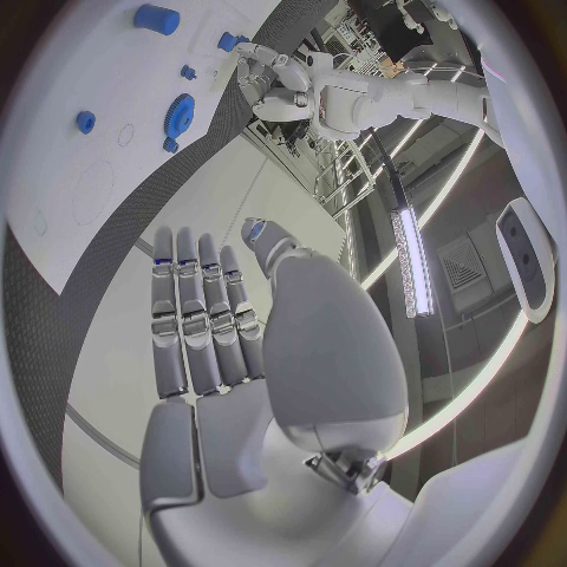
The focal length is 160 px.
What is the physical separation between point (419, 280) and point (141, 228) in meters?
0.890

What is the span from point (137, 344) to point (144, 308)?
19.9 centimetres

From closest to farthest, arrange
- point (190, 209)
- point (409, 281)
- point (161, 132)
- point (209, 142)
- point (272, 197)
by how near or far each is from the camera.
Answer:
point (161, 132) → point (209, 142) → point (409, 281) → point (190, 209) → point (272, 197)

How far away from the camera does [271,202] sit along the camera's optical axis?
4.471 ft

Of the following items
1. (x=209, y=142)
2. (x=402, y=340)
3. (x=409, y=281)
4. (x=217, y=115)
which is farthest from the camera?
(x=402, y=340)

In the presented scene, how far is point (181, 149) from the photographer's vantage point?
0.256m

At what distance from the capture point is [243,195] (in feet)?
4.397

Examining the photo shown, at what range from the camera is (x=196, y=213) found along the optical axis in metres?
1.121

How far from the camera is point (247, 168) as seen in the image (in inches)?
49.79

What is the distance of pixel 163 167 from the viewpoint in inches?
9.22

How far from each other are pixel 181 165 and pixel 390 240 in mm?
2986

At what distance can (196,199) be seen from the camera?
3.577 ft

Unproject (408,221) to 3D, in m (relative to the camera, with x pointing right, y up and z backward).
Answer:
(0.543, 0.212, -0.527)

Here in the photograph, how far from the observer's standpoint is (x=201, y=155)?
39.4 centimetres

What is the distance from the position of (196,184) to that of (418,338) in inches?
129.26

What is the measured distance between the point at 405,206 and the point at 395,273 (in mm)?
2329

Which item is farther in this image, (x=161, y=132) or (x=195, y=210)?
(x=195, y=210)

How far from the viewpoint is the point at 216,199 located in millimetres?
1207

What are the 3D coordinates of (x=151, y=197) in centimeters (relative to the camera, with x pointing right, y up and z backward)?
(-26.5, 14.5, -25.4)

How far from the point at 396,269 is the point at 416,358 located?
1.230 meters

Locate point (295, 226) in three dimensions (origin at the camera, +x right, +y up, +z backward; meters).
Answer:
(0.156, 0.425, -1.427)

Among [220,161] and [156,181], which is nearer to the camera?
[156,181]

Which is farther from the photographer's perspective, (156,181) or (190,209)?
(190,209)
